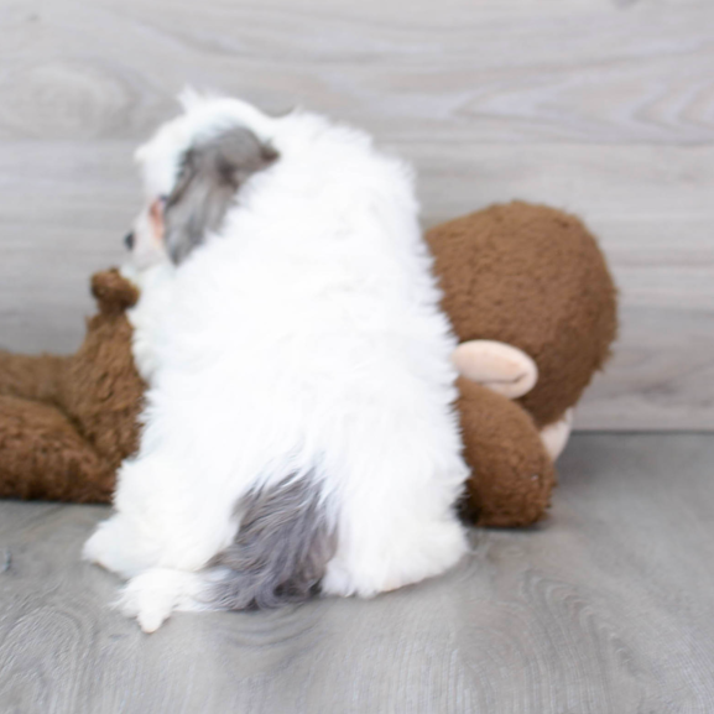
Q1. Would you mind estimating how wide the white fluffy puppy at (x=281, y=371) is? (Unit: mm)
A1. approx. 136 millimeters

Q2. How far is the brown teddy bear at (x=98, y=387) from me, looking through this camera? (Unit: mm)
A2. approx. 639 millimeters

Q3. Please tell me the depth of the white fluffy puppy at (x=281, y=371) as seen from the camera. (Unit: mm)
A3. approx. 565 millimeters

